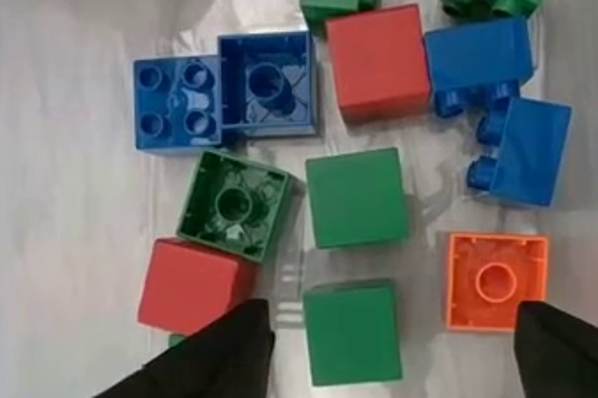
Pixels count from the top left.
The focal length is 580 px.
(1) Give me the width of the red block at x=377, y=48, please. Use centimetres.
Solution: 3.0 centimeters.
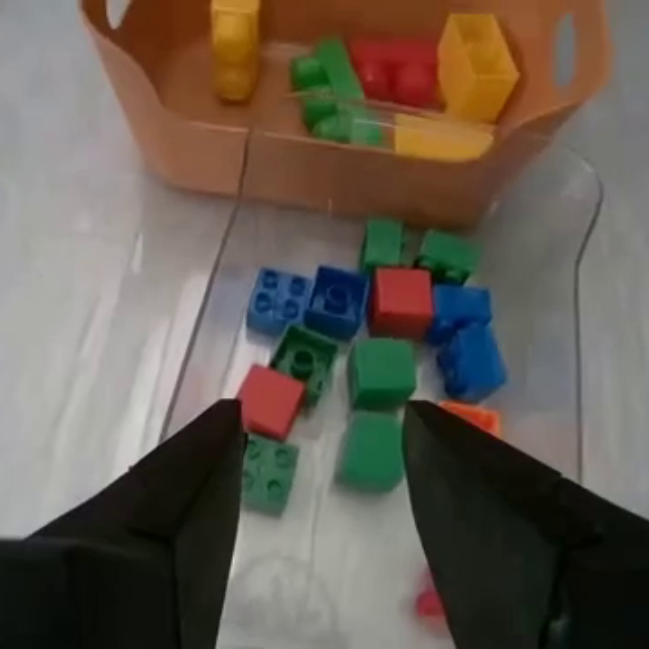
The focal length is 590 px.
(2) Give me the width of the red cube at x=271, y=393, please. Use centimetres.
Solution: 3.1 centimeters.
